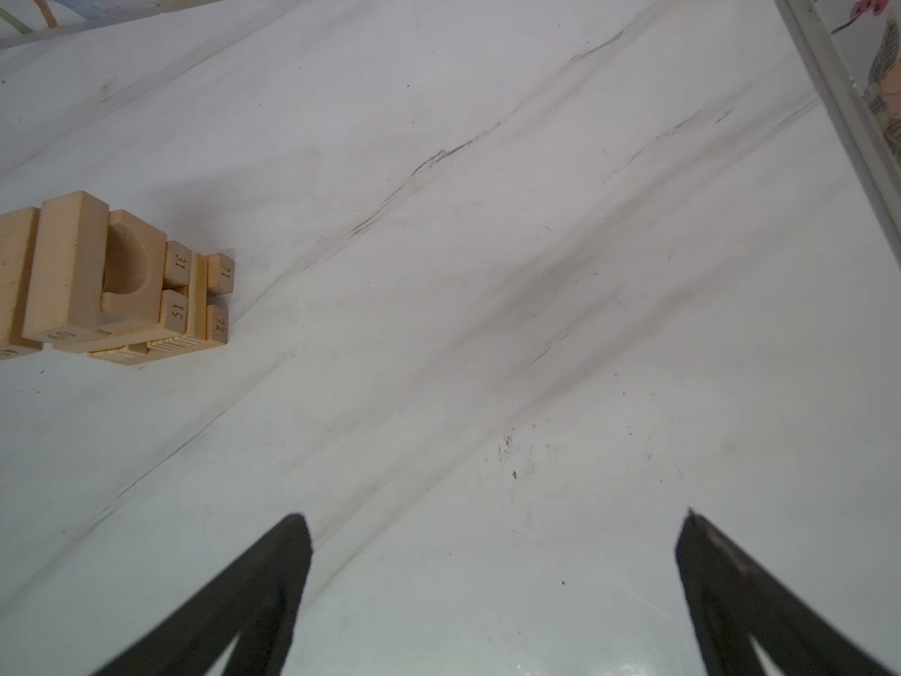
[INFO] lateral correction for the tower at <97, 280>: left
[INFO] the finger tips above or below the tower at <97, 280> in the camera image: below
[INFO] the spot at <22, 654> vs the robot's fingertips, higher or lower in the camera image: lower
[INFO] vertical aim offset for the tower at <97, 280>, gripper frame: 12 millimetres up
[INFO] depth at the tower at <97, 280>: 206 millimetres
